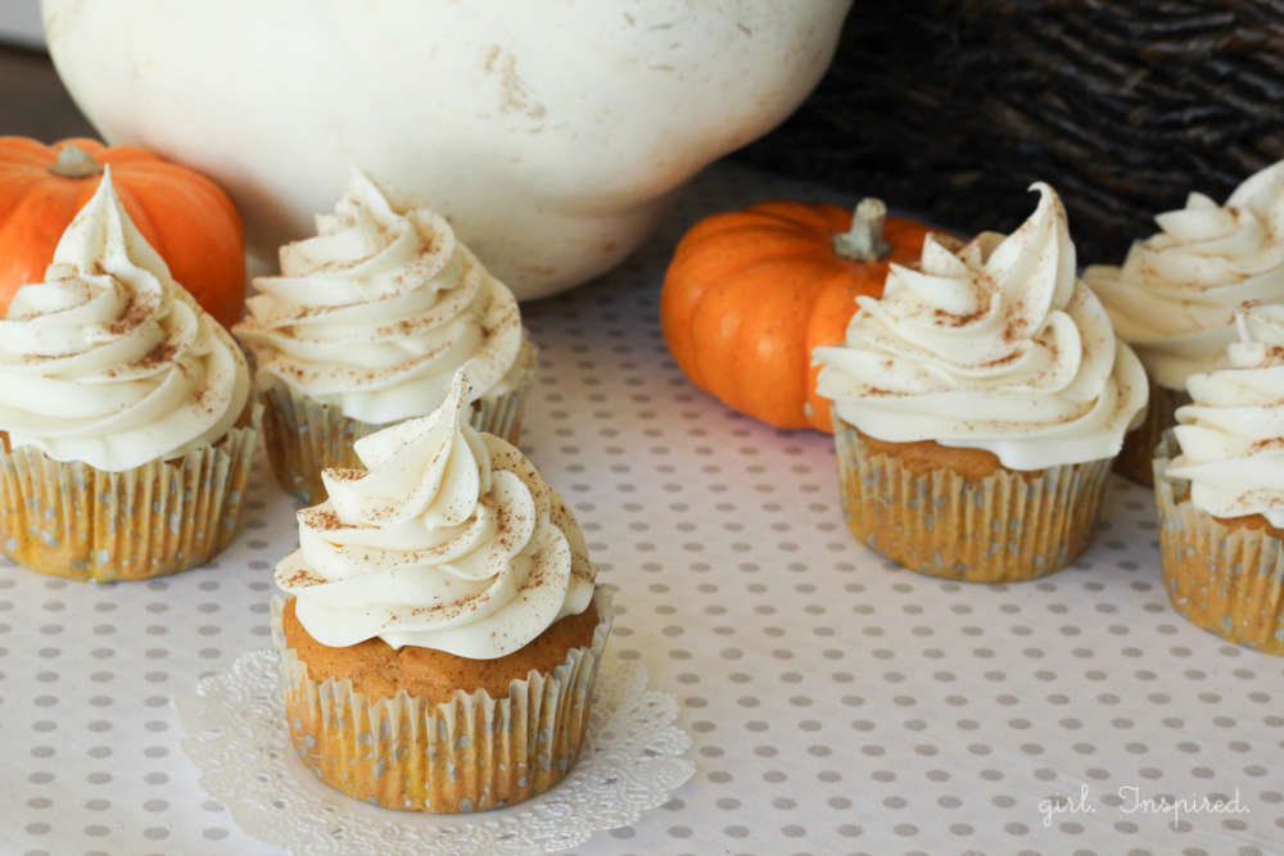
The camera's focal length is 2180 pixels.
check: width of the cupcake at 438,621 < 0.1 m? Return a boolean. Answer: True
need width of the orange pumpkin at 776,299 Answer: 0.068 m or so.
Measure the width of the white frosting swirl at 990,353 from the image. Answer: 0.074 m wide.
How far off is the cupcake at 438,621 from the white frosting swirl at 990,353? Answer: Around 0.154 m, point to point.
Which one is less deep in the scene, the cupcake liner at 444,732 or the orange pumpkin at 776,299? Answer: That would be the cupcake liner.
